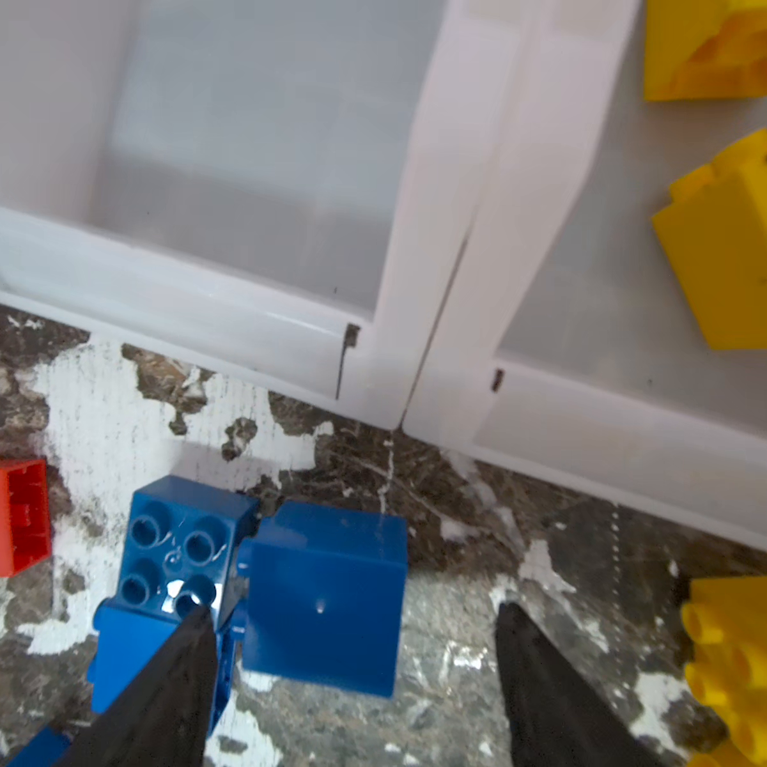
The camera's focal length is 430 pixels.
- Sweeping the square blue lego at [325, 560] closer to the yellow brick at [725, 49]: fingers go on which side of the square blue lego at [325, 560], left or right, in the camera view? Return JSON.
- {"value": "left"}
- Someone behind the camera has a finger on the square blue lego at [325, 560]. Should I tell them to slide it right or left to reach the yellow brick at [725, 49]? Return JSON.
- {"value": "right"}
